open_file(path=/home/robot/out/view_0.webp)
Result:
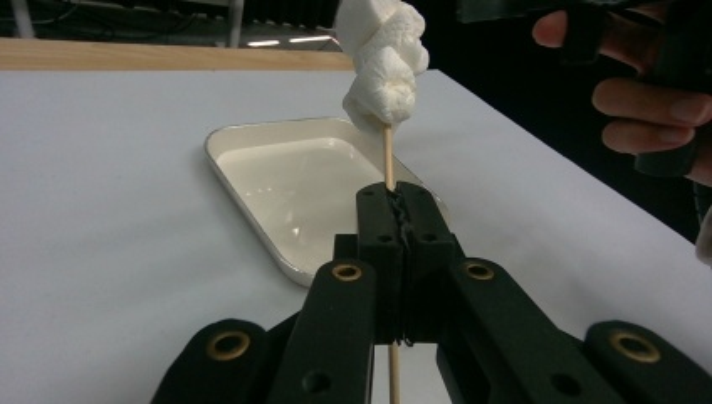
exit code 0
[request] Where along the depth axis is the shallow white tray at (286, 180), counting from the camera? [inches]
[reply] About 10.9 inches
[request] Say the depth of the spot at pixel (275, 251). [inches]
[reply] About 8.2 inches
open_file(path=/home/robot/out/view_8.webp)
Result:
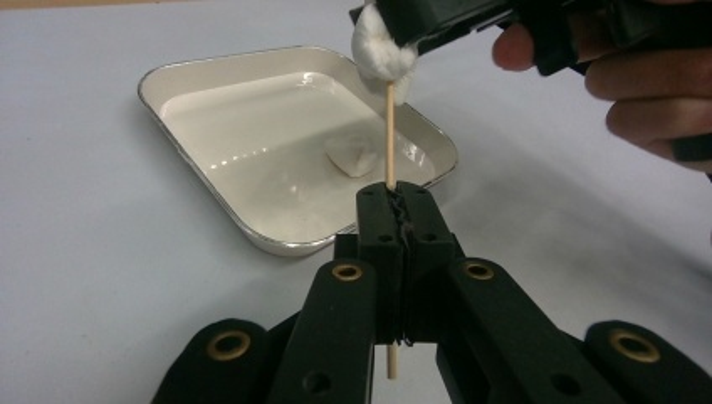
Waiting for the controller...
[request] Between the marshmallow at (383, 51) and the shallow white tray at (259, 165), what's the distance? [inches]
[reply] About 4.5 inches
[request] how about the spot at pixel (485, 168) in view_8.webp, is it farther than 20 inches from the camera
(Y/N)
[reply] N
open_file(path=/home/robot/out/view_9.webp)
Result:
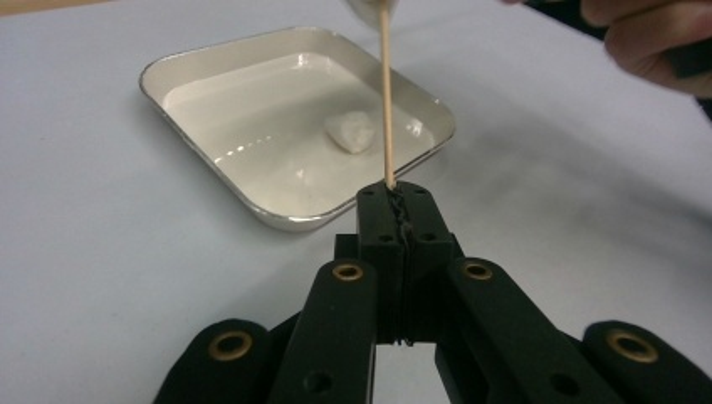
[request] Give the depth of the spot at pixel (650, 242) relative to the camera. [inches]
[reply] About 8.8 inches
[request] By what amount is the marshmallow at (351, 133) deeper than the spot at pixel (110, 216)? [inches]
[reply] About 2.3 inches
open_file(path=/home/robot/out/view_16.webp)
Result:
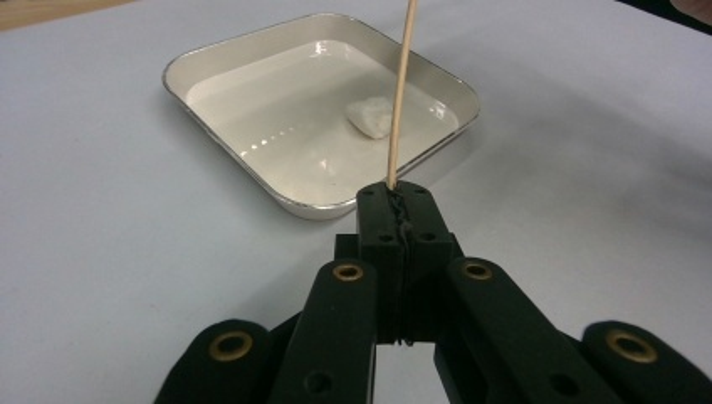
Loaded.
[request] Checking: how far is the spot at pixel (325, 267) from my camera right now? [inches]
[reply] About 3.0 inches
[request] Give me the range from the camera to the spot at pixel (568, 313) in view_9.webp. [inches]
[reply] About 7.0 inches
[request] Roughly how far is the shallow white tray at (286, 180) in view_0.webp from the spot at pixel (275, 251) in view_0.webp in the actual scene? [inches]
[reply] About 3.2 inches
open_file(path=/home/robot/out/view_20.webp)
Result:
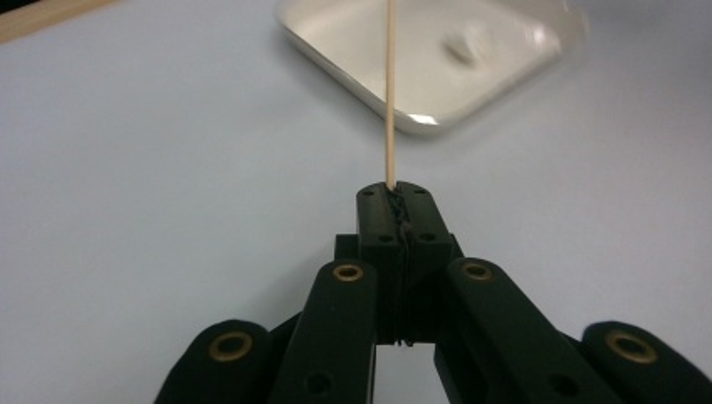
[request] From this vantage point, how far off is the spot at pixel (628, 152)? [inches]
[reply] About 7.2 inches
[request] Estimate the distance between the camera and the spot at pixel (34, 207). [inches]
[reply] About 7.1 inches
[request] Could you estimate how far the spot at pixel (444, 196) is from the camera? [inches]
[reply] About 6.8 inches
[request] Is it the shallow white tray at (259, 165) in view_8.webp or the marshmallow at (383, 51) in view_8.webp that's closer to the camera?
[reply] The marshmallow
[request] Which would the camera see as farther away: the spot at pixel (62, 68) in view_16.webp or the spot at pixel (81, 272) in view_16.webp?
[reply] The spot at pixel (62, 68) in view_16.webp
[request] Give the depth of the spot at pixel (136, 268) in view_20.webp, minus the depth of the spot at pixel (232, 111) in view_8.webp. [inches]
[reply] -2.7 inches
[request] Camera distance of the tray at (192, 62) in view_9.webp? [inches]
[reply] About 9.1 inches
